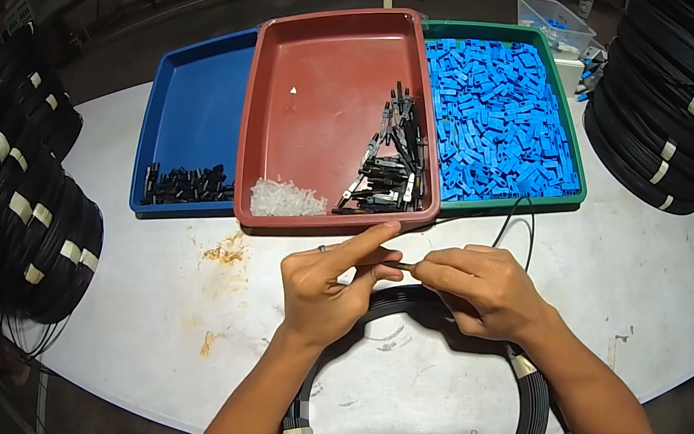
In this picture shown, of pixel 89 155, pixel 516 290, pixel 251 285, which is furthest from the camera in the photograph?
pixel 89 155

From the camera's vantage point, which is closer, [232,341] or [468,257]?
[468,257]

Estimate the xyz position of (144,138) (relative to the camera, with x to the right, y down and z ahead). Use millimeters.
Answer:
(-364, -131, 492)

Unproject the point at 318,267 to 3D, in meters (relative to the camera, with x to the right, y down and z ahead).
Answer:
(-0.021, 0.037, 0.240)

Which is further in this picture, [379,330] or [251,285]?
[251,285]

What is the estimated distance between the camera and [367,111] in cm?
46.8

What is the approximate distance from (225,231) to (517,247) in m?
0.401

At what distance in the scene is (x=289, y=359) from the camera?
270 millimetres

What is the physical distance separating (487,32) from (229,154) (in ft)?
1.561

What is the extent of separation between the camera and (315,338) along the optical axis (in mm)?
264

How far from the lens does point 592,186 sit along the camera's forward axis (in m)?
0.411

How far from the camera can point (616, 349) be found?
278mm

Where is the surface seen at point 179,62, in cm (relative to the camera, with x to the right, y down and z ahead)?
(-34.4, -30.1, 54.3)

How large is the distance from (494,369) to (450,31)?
51.1cm

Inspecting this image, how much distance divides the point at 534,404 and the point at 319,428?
0.721 ft

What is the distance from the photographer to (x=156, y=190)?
48.4 cm

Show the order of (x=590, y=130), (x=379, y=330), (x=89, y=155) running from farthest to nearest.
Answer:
(x=89, y=155) → (x=590, y=130) → (x=379, y=330)

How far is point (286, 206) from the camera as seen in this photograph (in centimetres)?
43.6

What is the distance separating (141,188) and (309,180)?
30.3cm

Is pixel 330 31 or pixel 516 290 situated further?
pixel 330 31

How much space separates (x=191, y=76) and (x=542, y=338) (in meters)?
0.668

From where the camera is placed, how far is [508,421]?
26.8cm

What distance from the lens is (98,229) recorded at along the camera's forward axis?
467 mm
